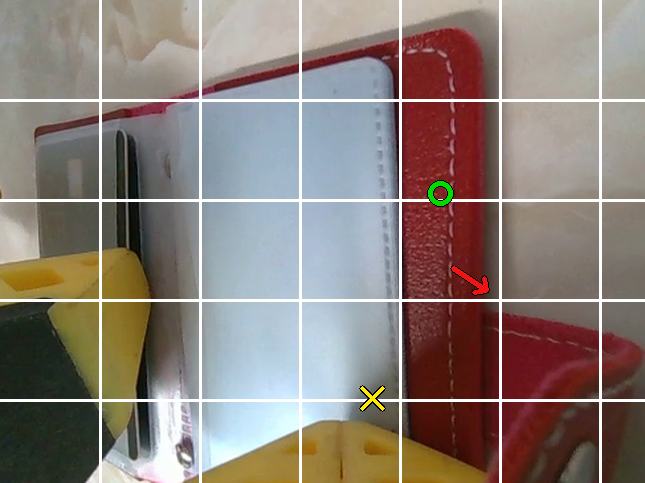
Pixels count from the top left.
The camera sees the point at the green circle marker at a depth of 7.9 cm.
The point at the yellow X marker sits 9.0 cm from the camera.
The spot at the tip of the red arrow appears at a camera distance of 7.8 cm.
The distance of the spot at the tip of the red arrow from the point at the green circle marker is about 1.6 cm.
